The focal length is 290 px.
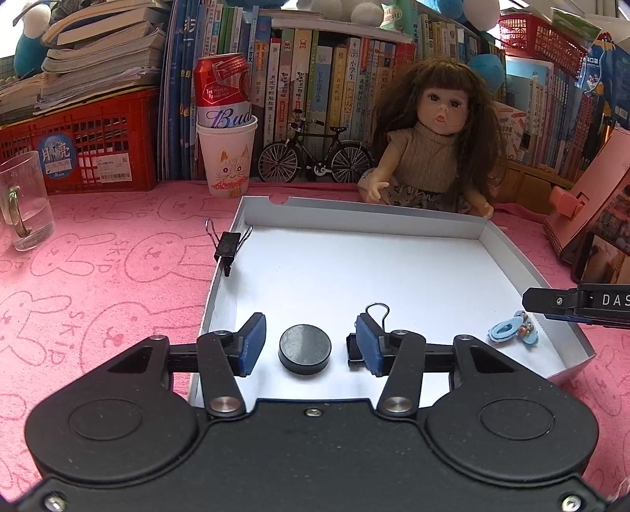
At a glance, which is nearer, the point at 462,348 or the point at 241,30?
the point at 462,348

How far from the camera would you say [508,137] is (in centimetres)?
40.9

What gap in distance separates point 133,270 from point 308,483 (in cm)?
25.1

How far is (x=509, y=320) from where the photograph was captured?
0.207m

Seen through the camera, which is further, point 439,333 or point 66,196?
point 66,196

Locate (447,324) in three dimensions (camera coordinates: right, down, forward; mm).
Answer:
(110, 63, 218)

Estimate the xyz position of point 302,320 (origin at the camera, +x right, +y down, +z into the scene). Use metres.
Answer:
(-0.008, 0.052, 0.209)

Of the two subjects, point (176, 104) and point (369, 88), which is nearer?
point (176, 104)

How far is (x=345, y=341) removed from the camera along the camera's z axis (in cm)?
18.9

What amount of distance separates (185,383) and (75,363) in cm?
8.8

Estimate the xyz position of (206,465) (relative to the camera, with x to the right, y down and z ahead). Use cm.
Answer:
(-2.0, 4.0, 4.0)

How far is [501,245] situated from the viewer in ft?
0.973

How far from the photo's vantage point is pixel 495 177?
386 millimetres

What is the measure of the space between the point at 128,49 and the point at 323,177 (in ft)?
1.113

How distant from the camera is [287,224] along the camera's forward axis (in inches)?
12.21

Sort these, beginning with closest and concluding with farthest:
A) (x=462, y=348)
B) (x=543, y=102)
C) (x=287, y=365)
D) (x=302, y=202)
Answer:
1. (x=462, y=348)
2. (x=287, y=365)
3. (x=302, y=202)
4. (x=543, y=102)

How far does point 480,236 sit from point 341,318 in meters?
0.238

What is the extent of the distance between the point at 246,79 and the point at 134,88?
150 millimetres

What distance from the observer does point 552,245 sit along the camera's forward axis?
366 millimetres

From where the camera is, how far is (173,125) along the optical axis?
351 millimetres

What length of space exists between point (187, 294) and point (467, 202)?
0.354 meters

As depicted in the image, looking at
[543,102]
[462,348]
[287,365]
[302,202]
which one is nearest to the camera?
[462,348]

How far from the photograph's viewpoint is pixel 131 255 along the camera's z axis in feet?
0.808
